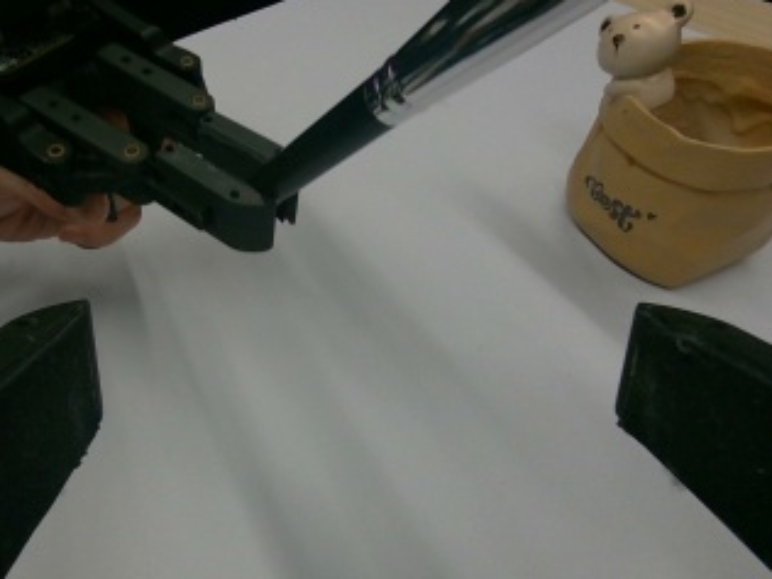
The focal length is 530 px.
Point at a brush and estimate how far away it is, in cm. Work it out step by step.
Location: (428, 67)
Edges: (405, 43), (440, 99)
Span in pixels = √((440 − 405)² + (99 − 43)²) = 66 px
Real span ≈ 1.2 cm
Distance from the camera = focal length × real span ÷ span in pixels = 530 × 1.2 ÷ 66 = 9.6 cm
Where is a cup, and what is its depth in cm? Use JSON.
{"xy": [697, 177], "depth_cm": 19.3}
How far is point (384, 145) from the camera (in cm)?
34.2
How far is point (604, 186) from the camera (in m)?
0.232
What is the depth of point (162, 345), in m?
0.267
